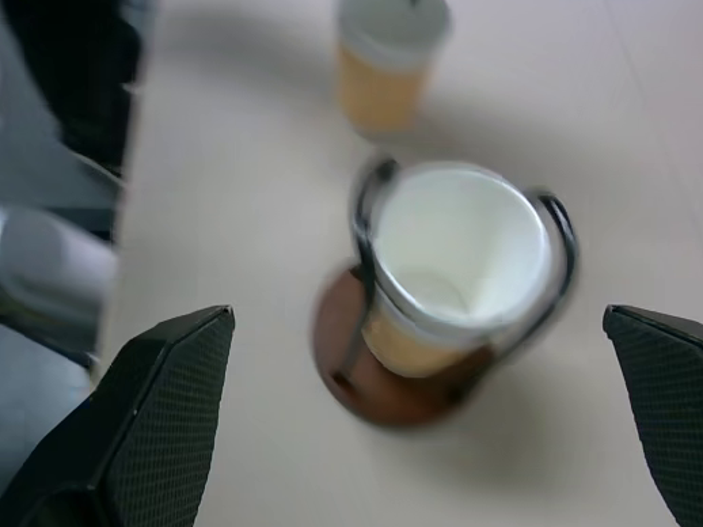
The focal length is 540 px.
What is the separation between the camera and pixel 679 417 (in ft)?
0.26

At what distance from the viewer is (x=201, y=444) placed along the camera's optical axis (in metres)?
0.09

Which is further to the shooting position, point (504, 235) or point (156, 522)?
point (504, 235)

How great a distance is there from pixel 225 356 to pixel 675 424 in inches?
3.00

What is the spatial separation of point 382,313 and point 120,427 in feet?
0.57

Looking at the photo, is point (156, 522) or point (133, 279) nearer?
point (156, 522)

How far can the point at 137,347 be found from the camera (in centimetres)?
7.8

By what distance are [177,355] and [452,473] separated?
0.803 feet

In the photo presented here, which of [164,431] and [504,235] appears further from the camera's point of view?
[504,235]

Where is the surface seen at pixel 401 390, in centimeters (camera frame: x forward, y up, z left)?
(29.7, -7.0, -2.7)

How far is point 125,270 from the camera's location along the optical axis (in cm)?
31.6

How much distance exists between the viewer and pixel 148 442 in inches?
2.65

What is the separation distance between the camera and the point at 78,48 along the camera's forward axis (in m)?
0.91

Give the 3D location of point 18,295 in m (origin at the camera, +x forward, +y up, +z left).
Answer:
(0.434, -0.026, 0.268)

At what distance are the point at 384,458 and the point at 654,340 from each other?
0.22 metres

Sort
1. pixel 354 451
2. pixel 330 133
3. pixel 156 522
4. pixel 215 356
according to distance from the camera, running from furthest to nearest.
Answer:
pixel 330 133
pixel 354 451
pixel 215 356
pixel 156 522

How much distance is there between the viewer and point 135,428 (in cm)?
6.4

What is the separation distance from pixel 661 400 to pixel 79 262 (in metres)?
0.47

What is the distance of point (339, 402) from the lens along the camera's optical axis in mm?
296

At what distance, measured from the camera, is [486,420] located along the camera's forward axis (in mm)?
296

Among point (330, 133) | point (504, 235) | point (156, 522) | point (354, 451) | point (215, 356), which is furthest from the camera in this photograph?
point (330, 133)

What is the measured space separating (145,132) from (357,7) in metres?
0.16

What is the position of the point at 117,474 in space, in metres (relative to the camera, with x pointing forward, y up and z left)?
(0.060, -0.023, 0.026)
